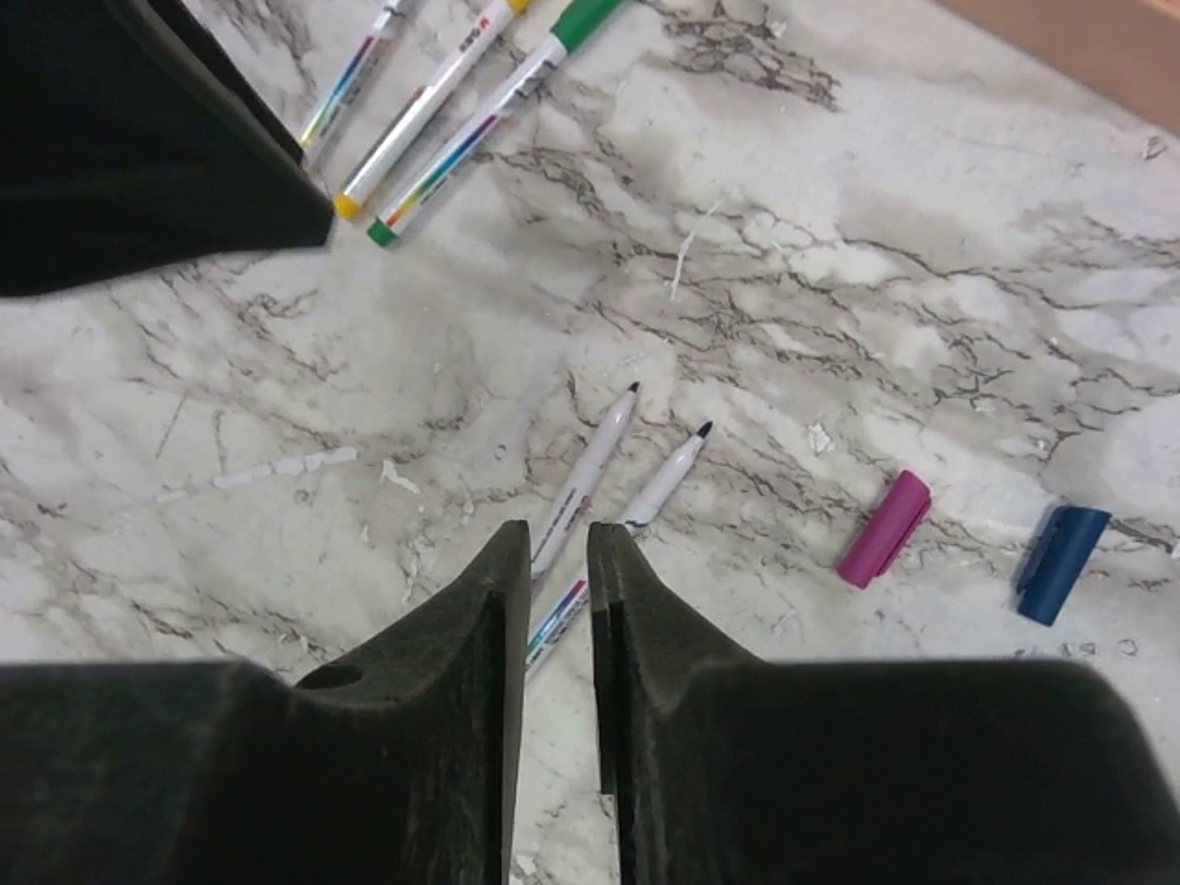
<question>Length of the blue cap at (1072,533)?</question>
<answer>~0.039 m</answer>
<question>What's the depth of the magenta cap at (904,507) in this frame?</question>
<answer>~0.240 m</answer>
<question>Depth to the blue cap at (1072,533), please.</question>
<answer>~0.232 m</answer>
